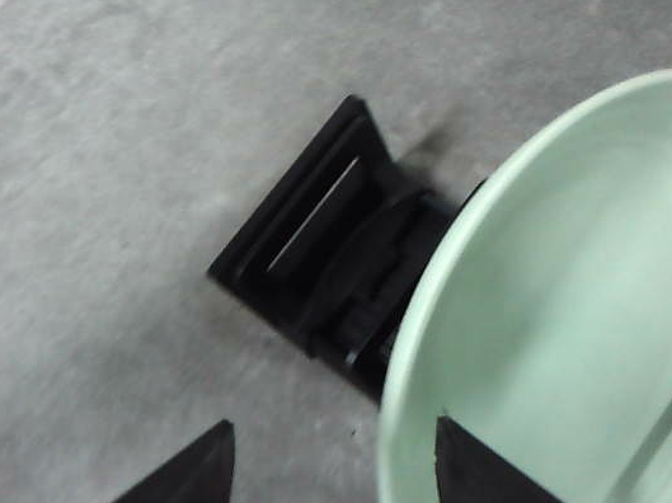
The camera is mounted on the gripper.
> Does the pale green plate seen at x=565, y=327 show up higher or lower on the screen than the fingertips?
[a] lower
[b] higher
b
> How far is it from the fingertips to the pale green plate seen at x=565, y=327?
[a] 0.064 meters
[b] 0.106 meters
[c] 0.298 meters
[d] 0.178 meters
b
